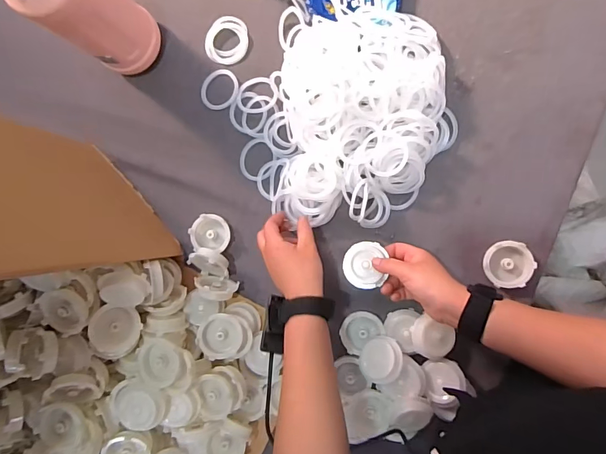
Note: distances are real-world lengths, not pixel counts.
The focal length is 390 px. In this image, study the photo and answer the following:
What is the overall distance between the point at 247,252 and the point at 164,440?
11.30 inches

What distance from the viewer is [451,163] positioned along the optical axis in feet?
1.726

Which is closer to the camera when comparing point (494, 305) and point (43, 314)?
point (494, 305)

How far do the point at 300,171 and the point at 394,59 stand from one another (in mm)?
182

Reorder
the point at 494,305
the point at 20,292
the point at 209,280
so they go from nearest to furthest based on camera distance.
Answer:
the point at 494,305
the point at 20,292
the point at 209,280

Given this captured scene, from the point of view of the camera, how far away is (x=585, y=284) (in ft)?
2.309

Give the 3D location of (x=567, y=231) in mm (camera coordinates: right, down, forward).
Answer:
(478, 9, 703)

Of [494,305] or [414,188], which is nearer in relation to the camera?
[494,305]

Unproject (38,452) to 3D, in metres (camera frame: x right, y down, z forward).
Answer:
(-0.317, 0.270, 0.479)

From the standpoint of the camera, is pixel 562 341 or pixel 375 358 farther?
pixel 375 358

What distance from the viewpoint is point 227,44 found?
58.0cm

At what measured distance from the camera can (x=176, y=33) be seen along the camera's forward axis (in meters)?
0.597

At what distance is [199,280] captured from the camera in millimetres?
552

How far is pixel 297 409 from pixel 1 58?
815 mm

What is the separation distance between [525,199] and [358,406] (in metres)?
0.344

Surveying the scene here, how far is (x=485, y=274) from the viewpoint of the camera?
503 mm

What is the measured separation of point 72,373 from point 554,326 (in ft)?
1.741

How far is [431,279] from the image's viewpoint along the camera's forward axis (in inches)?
17.02

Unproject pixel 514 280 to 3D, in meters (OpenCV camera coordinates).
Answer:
(0.272, 0.069, 0.499)

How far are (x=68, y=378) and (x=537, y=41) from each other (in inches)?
28.25

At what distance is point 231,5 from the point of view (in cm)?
58.3

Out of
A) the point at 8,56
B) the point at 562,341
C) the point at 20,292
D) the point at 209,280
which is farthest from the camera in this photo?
the point at 8,56

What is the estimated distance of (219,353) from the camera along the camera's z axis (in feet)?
1.734
